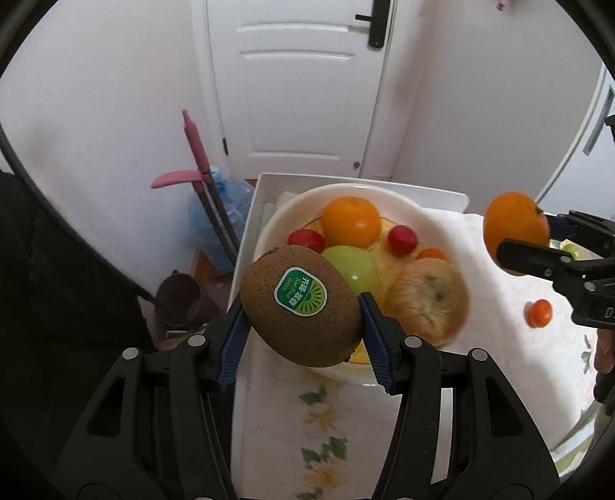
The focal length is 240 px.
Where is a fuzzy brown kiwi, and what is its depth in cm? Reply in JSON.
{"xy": [300, 308], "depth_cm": 9.2}
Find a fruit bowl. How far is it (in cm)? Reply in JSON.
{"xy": [269, 235], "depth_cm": 20.6}
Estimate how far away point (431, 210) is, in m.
0.27
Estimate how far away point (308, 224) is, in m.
0.24
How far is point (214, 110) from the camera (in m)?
0.96
